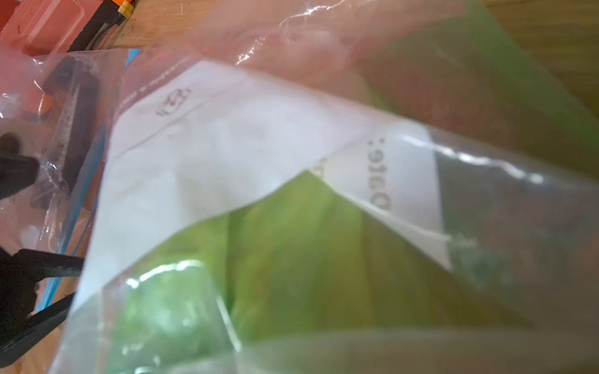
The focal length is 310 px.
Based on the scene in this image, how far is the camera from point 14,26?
402mm

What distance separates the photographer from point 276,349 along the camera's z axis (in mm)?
75

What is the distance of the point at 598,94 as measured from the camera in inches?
5.12

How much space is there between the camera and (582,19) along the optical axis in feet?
0.45

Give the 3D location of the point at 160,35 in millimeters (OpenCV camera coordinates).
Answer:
(-150, -152, 305)

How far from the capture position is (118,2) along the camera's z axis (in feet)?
1.11

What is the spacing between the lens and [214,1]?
10.73 inches

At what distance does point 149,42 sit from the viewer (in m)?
0.31

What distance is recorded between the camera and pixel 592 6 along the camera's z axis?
5.36 inches

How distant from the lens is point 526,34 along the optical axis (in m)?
0.15

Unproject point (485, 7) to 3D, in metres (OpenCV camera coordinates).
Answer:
(0.093, -0.085, 0.154)
